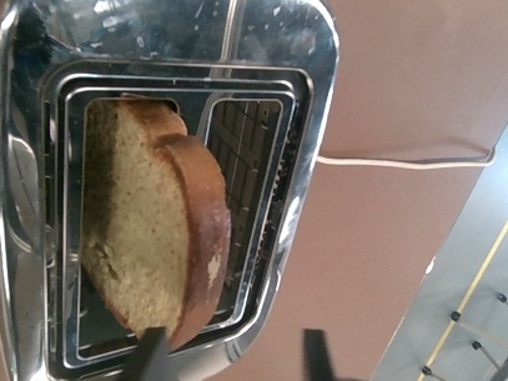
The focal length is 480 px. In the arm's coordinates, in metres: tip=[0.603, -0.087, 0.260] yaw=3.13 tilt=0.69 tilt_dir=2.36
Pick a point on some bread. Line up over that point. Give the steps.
Bread: pixel (151, 222)
Going straight down, the gripper lands at: (199, 297)
Error right in the image: about -0.007 m
Error up in the image: about 0.022 m
Image right, in the arm's axes = (cos(yaw), sin(yaw)) = (cos(3.13), sin(3.13)) = (-1.000, 0.012)
Image up, in the arm's axes = (-sin(yaw), cos(yaw)) = (-0.012, -1.000)
Move = error right * image right + error up * image up = -0.007 * (-1.000, 0.012) + 0.022 * (-0.012, -1.000) = (0.007, -0.022) m
New position = tip + move = (0.603, -0.087) + (0.007, -0.022) = (0.610, -0.109) m
Distance to move = sqrt(0.007^2 + (-0.022)^2) = 0.023 m
Lined up already (within 0.02 m)? 0.023 >= 0.02, so no
